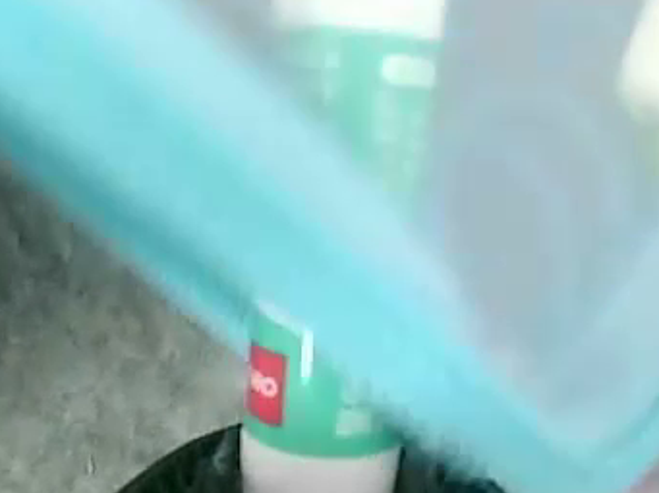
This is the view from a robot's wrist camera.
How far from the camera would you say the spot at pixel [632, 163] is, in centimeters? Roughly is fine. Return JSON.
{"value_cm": 18}
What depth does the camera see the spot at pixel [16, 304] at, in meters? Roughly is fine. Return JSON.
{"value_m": 0.19}
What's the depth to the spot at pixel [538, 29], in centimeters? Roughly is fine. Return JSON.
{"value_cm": 18}
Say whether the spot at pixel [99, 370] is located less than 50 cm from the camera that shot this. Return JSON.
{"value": true}
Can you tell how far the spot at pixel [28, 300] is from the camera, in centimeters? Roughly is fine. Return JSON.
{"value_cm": 19}
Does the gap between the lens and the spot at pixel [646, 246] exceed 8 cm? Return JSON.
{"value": true}
